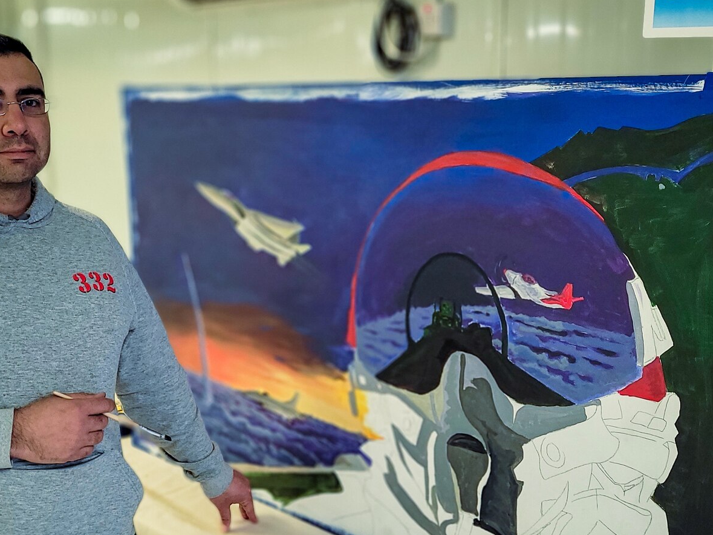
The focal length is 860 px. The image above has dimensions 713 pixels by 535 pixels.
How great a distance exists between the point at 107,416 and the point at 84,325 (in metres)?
0.15

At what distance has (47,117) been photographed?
1314 mm

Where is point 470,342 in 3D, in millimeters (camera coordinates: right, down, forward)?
(208, 138, 1585)

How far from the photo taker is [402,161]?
5.43 ft

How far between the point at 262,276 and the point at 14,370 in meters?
0.76

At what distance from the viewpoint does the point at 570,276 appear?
144cm

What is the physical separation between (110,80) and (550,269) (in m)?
2.89

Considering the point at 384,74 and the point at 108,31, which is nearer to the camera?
the point at 384,74

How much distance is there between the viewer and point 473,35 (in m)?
2.61

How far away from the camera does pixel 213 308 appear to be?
2093 millimetres

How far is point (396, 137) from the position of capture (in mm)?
1655

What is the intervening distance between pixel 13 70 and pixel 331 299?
81 cm

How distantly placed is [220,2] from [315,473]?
6.10ft

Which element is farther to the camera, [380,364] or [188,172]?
[188,172]

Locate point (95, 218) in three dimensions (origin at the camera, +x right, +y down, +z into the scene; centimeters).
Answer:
(-47, -9, 151)

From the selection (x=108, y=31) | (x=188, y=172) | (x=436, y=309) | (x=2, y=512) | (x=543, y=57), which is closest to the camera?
(x=2, y=512)

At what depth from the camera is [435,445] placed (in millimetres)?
1663

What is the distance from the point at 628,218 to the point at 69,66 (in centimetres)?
332

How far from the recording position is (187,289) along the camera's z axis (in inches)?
84.8

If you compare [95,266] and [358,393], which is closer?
[95,266]

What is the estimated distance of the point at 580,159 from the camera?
1403 millimetres

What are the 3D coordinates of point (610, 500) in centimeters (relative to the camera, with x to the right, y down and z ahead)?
(41, 38, 143)

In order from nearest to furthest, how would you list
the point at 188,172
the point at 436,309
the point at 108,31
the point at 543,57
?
the point at 436,309, the point at 188,172, the point at 543,57, the point at 108,31
